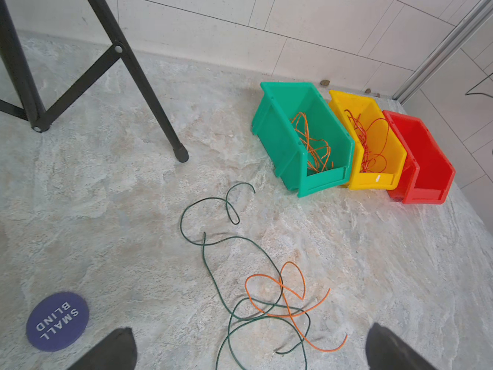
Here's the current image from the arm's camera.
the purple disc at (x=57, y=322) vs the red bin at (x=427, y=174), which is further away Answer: The red bin
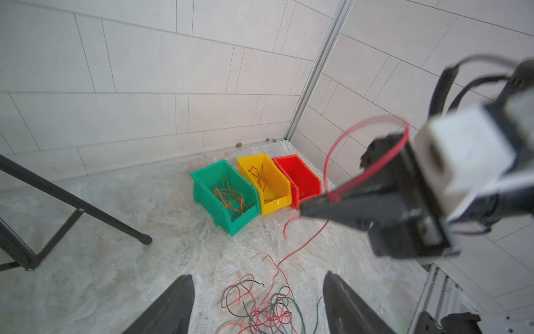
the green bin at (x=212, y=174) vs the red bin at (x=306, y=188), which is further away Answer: The red bin
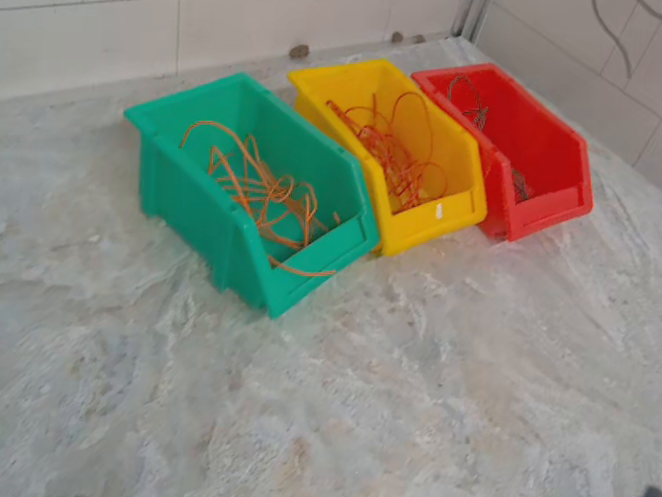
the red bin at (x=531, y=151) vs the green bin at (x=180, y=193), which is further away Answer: The red bin
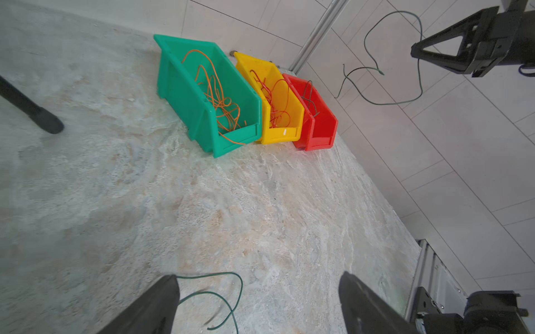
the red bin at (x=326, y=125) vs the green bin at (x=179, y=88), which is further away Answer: The red bin
